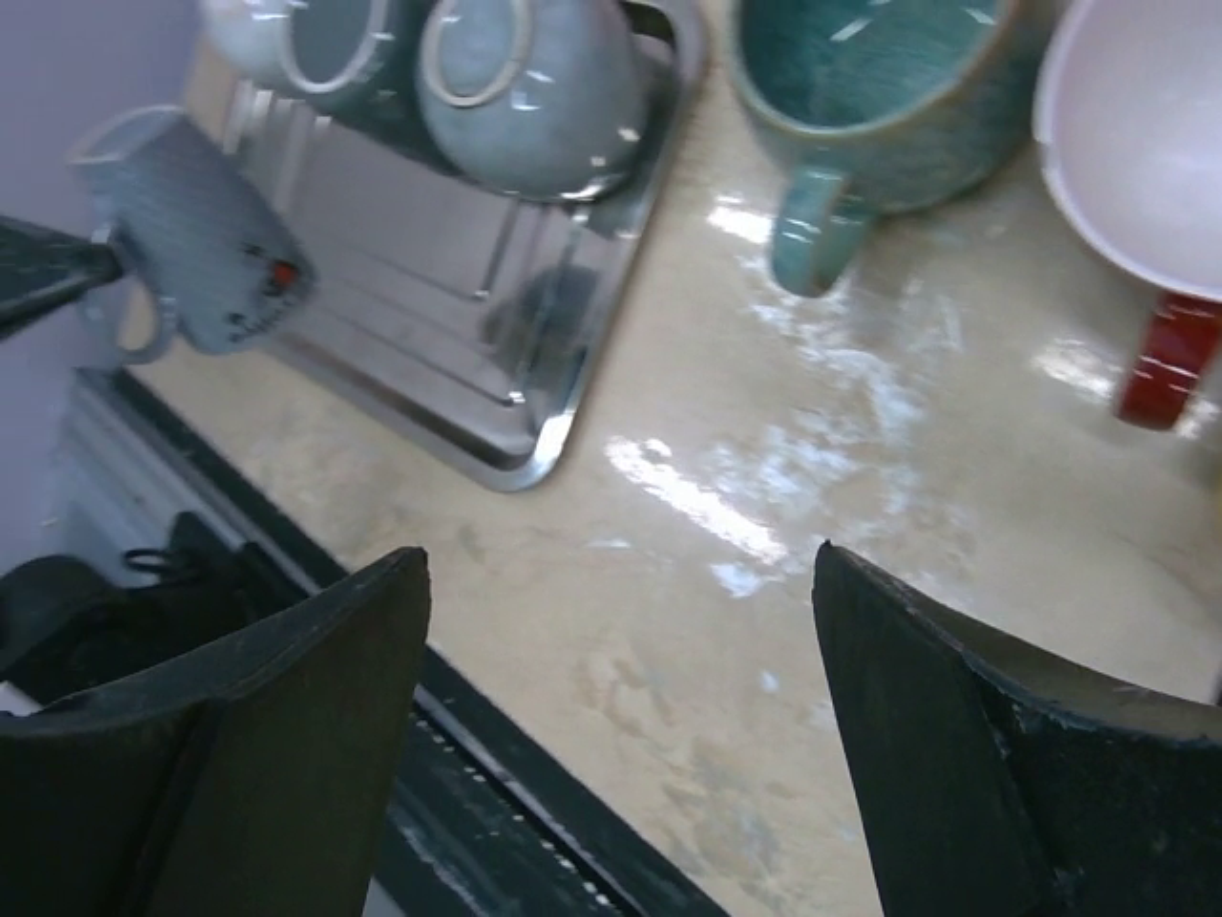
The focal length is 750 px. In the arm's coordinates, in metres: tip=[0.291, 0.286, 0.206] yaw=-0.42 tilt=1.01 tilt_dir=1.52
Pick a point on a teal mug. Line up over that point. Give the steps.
Teal mug: at (833, 85)
Where the gripper would land: (851, 525)
Offset right in the picture ≈ 0.000 m
Offset up in the picture ≈ 0.181 m
Picture right, in the arm's axes = (cos(yaw), sin(yaw)) = (cos(-0.42), sin(-0.42)) = (0.913, -0.408)
Picture up, in the arm's axes = (-sin(yaw), cos(yaw)) = (0.408, 0.913)
Move = offset right × picture right + offset up × picture up = 0.000 × (0.913, -0.408) + 0.181 × (0.408, 0.913) = (0.074, 0.165) m
Goal = tip + move = (0.291, 0.286) + (0.074, 0.165) = (0.365, 0.451) m
Length of the move = √(0.074² + 0.165²) = 0.181 m
Lined up already (within 0.02 m)? 0.181 ≥ 0.02, so no
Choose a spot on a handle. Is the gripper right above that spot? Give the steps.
Handle: at (821, 230)
Where the gripper would land: (851, 525)
Offset right in the picture ≈ 0.009 m, after correcting for the viewing angle (in raw pixels, the point is left of the landing spot)
Offset up in the picture ≈ 0.103 m
Picture right, in the arm's axes = (cos(yaw), sin(yaw)) = (cos(-0.42), sin(-0.42)) = (0.913, -0.408)
Picture up, in the arm's axes = (-sin(yaw), cos(yaw)) = (0.408, 0.913)
Move = offset right × picture right + offset up × picture up = 0.009 × (0.913, -0.408) + 0.103 × (0.408, 0.913) = (0.050, 0.090) m
Goal = tip + move = (0.291, 0.286) + (0.050, 0.090) = (0.341, 0.376) m
Length of the move = √(0.050² + 0.090²) = 0.103 m
Lined up (within 0.02 m)? 0.103 ≥ 0.02, so no
